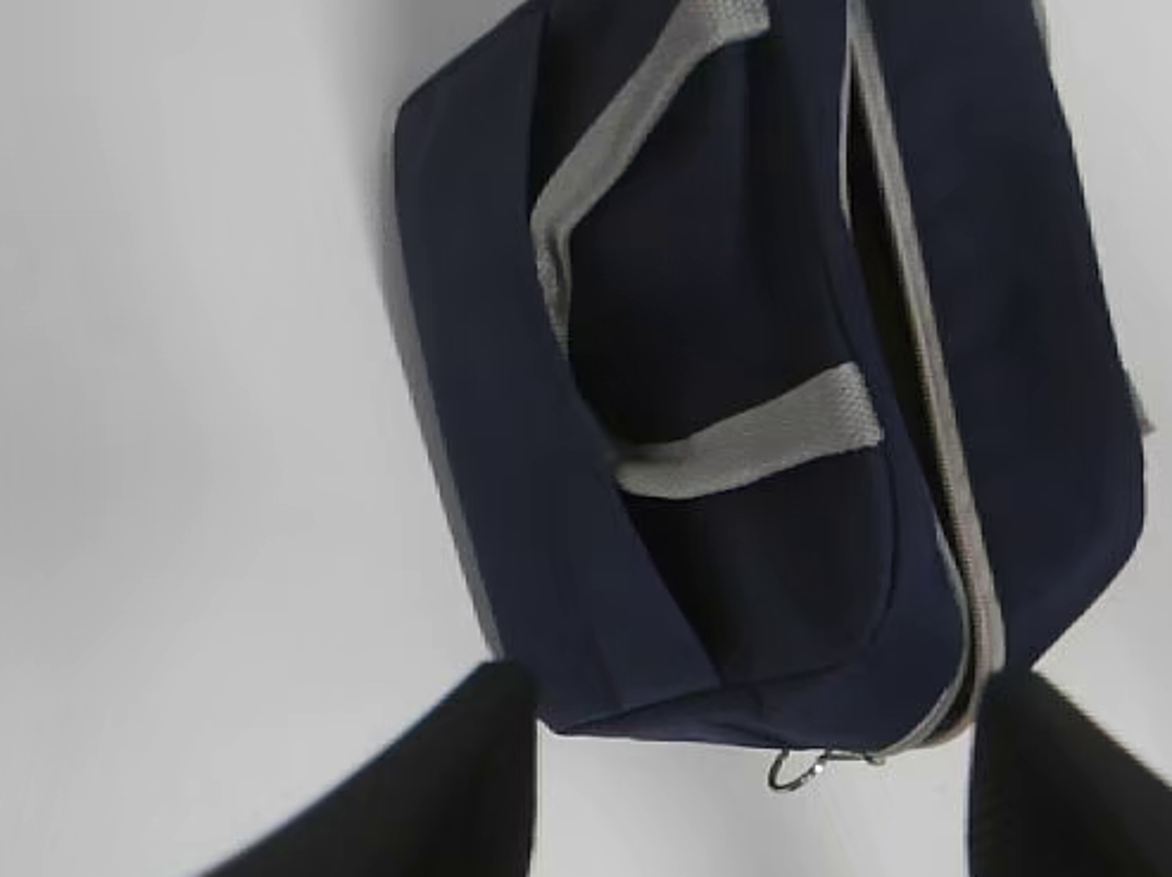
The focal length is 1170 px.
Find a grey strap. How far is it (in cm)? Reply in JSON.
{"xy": [826, 417], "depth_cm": 25.8}
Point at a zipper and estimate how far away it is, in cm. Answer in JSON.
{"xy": [963, 547], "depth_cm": 27.9}
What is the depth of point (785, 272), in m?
0.265
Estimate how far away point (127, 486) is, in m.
0.332
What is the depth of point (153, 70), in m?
0.358
